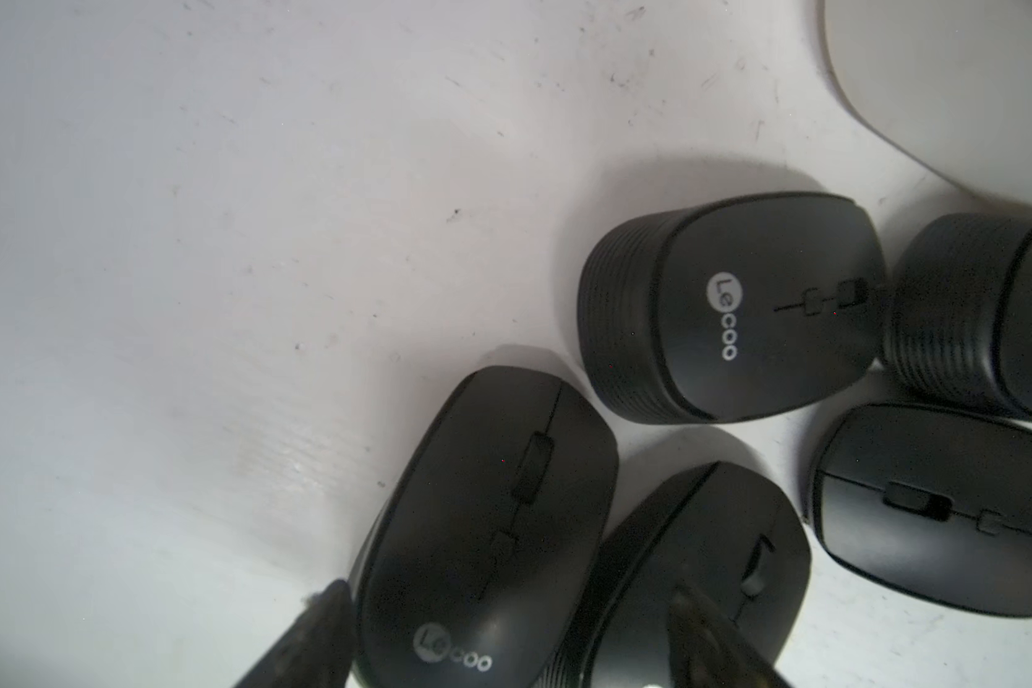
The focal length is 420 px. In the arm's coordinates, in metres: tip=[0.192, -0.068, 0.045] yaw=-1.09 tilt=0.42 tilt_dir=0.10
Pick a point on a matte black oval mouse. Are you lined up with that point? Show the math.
Matte black oval mouse: pixel (713, 529)
Spot straight below the gripper: (501, 578)
Gap right in the picture ≈ 0.063 m
Gap up in the picture ≈ 0.004 m
Picture right, in the arm's axes = (cos(yaw), sin(yaw)) = (cos(-1.09), sin(-1.09)) = (0.462, -0.887)
Picture up, in the arm's axes = (-sin(yaw), cos(yaw)) = (0.887, 0.462)
Move = gap right · picture right + gap up · picture up = 0.063 · (0.462, -0.887) + 0.004 · (0.887, 0.462) = (0.033, -0.054) m
New position = tip + move = (0.192, -0.068) + (0.033, -0.054) = (0.225, -0.122) m
Distance to move = √(0.033² + (-0.054)²) = 0.063 m
Lined up (within 0.02 m)? 0.063 ≥ 0.02, so no
